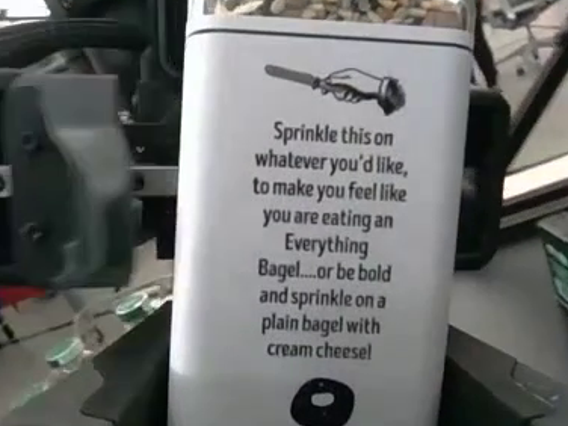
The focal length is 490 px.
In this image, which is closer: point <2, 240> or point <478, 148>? point <2, 240>
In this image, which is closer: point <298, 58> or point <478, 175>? point <298, 58>
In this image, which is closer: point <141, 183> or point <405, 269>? point <405, 269>
